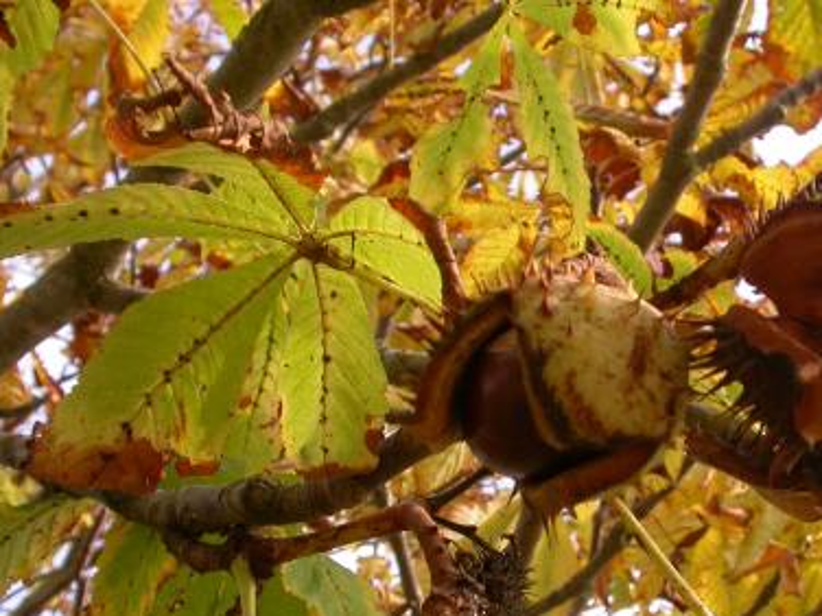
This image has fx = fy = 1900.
Input: open gripper how much for the brown seed pod near (558, 383)? (Unit: centimetres) Tell me briefly.
Output: Somewhere near 6.0 cm.
Input: Please identify which of the palmate leaf near (162, 381) and the brown seed pod near (558, 383) is nearest the camera. Tell me briefly.
Output: Pretty sure it's the brown seed pod.
